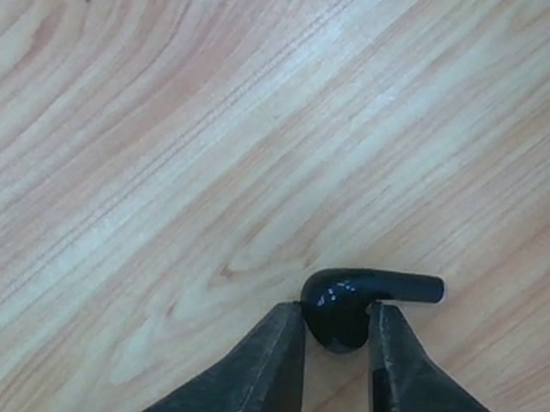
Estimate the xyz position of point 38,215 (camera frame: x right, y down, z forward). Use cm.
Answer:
(-5.0, 0.2, 15.3)

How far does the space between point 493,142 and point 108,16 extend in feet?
0.287

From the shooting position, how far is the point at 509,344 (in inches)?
5.97

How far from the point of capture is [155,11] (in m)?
0.149

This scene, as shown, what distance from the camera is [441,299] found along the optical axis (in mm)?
151

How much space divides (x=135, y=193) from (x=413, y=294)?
6.5 cm

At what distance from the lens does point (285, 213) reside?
0.151m

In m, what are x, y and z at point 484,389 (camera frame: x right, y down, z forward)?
(0.049, 0.043, 0.152)

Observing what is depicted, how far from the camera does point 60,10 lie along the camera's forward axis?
15.0 cm

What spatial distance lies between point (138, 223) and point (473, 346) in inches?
3.17

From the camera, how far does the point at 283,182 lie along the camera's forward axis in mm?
151

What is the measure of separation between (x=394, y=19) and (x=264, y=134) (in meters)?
0.038

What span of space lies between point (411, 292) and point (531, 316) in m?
0.030

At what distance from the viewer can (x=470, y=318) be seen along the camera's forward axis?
151 mm

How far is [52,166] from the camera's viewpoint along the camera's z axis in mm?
152

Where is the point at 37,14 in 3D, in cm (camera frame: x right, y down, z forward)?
(-4.9, -4.0, 15.0)

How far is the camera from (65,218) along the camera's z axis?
6.00 inches

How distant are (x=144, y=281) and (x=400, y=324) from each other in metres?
0.059
